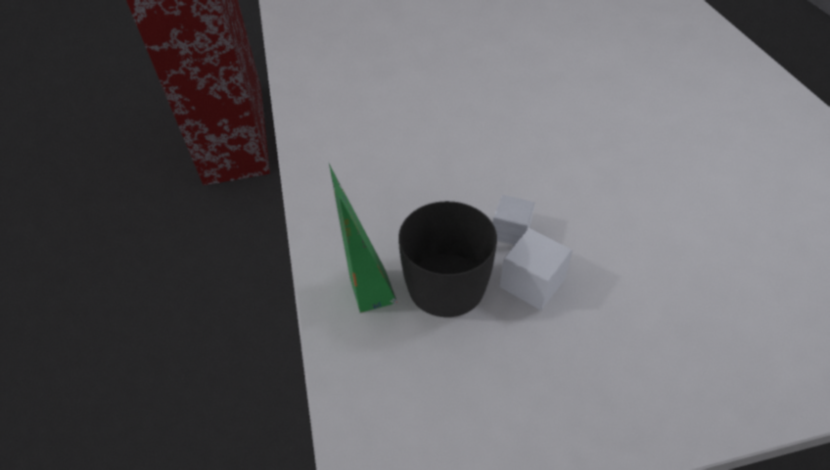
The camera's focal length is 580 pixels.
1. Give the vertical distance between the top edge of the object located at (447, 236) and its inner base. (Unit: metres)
0.081 meters.
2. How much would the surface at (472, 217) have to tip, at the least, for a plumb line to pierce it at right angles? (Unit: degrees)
89°.
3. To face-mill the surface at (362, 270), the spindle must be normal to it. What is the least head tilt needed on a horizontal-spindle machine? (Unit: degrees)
0°.
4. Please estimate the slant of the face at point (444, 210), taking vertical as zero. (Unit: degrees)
1°.
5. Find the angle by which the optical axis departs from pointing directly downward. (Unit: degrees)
41°.
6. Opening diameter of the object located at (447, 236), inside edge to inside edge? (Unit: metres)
0.098 meters.
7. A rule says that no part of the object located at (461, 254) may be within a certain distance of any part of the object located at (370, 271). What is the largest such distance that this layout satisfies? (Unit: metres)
0.016 meters.
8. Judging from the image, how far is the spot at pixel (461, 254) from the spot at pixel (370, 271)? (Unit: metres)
0.135 meters.
